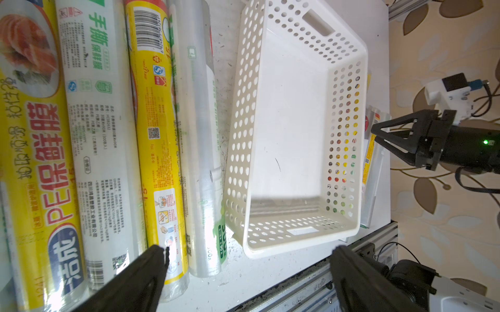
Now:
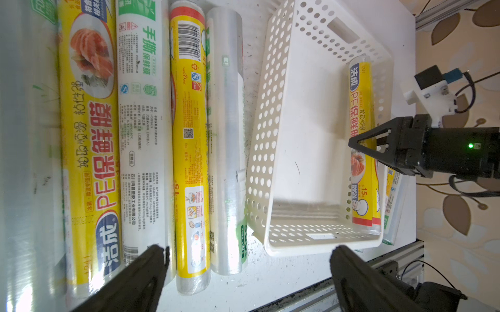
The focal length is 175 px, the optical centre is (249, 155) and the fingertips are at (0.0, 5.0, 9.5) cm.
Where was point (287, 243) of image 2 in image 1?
[267, 243]
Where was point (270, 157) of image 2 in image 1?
[247, 157]
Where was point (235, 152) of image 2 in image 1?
[208, 150]
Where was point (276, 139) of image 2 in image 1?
[252, 139]
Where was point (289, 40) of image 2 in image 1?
[262, 34]
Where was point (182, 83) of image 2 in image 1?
[143, 78]
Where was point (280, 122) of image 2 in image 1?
[255, 122]
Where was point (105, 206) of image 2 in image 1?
[58, 219]
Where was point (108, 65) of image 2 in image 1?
[50, 59]
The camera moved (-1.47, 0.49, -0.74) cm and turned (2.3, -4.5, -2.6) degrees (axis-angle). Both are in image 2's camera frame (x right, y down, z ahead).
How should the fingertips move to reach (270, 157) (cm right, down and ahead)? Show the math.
In image 1: (247, 157)
Lens distortion: small
With the camera's turn undone = (247, 157) rotated by (-2.3, 4.5, 2.6) degrees = (261, 164)
Parallax in x = 261 - 270 = -9 px, too small to triangulate
Estimated depth: about 21.5 cm
Right of the camera = (x - centre x) * depth / focal length = (270 - 249) * 21.5 / 175 = 2.6 cm
Down from the camera = (y - centre y) * depth / focal length = (157 - 155) * 21.5 / 175 = 0.2 cm
Offset = (right, down, depth) - fingertips = (2.6, 0.2, 21.5) - (0.0, 5.0, 9.5) = (2.6, -4.8, 12.0) cm
Between the fingers? no
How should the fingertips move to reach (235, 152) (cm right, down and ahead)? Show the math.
In image 1: (208, 150)
Lens distortion: small
With the camera's turn undone = (208, 150) rotated by (-2.3, 4.5, 2.6) degrees = (222, 156)
Parallax in x = 222 - 235 = -13 px
Pixels from centre = 222 - 249 = -27 px
Depth = (focal length * move right - pixels from centre * move ahead) / parallax = (175 * (-1.47) - (-27) * (-0.74)) / (-13) = (-257.25 - 19.98) / (-13) = -277.23 / (-13) = 21.3 cm
Right of the camera = (x - centre x) * depth / focal length = (235 - 249) * 21.3 / 175 = -1.7 cm
Down from the camera = (y - centre y) * depth / focal length = (152 - 155) * 21.3 / 175 = -0.4 cm
Offset = (right, down, depth) - fingertips = (-1.7, -0.4, 21.3) - (0.0, 5.0, 9.5) = (-1.7, -5.4, 11.8) cm
Between the fingers? no
